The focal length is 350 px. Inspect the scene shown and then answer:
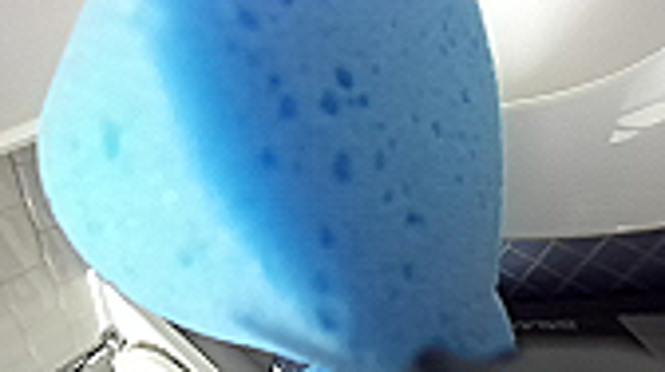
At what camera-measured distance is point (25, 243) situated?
2.140ft

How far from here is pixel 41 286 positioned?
28.05 inches

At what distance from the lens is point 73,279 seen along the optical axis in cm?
76.3

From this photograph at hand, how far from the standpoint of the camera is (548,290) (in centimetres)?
62.6

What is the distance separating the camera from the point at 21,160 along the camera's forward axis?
23.24 inches

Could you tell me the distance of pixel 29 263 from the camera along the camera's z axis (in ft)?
2.207

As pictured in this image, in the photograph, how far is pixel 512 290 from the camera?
0.668 metres

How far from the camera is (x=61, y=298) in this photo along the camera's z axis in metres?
0.759
